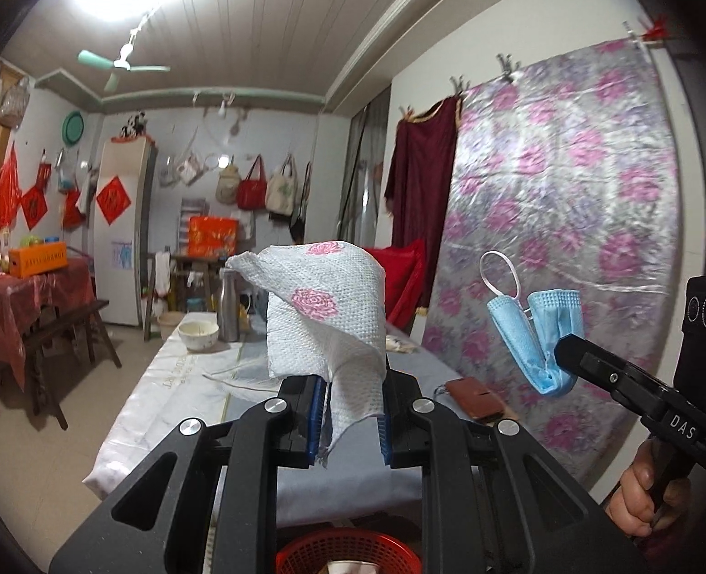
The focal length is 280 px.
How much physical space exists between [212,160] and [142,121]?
923 mm

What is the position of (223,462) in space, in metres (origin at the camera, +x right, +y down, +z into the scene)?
(-0.038, 0.052, 0.064)

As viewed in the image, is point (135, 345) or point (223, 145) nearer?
point (135, 345)

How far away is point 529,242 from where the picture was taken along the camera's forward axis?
0.647m

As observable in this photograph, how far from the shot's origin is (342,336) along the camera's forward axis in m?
0.103

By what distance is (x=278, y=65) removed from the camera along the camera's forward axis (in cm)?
150.3

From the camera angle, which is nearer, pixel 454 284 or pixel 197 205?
pixel 454 284

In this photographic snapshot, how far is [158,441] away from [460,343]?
889 millimetres

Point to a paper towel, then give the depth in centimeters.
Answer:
(326, 309), 10.9 centimeters

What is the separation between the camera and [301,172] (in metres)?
2.464

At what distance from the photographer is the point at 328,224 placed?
2345 mm

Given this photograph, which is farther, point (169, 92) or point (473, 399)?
point (169, 92)

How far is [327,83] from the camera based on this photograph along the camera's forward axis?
1.848 meters

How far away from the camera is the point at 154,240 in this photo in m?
2.189

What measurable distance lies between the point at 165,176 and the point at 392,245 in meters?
2.258

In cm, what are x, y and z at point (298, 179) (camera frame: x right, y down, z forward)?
(-51.3, -102.1, 247.5)

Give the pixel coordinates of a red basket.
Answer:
(350, 555)

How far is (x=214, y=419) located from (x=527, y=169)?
97.2cm

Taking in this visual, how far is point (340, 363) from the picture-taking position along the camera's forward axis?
10.0cm
